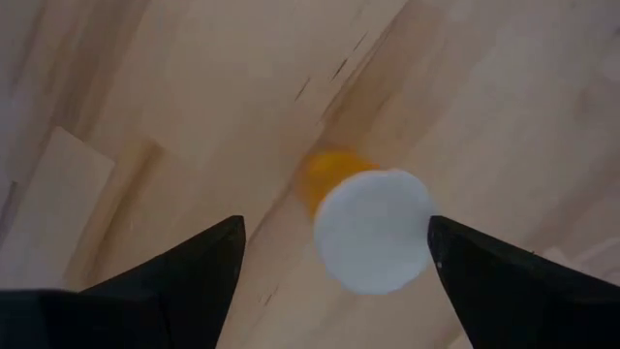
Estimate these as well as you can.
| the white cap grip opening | 38mm |
